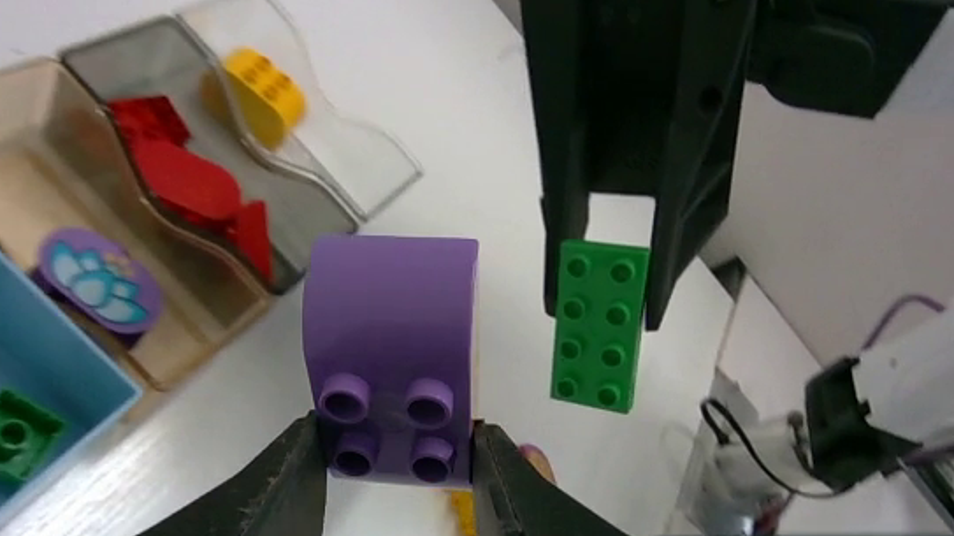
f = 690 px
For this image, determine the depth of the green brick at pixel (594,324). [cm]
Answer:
Roughly 25.6 centimetres.
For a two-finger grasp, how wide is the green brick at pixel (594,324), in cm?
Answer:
That'd be about 3.2 centimetres.
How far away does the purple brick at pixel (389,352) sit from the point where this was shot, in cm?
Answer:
Maybe 12.3 centimetres.
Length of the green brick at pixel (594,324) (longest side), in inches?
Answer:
That's around 2.4 inches.
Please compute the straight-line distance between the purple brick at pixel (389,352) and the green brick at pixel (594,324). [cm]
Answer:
Looks like 14.9 centimetres.
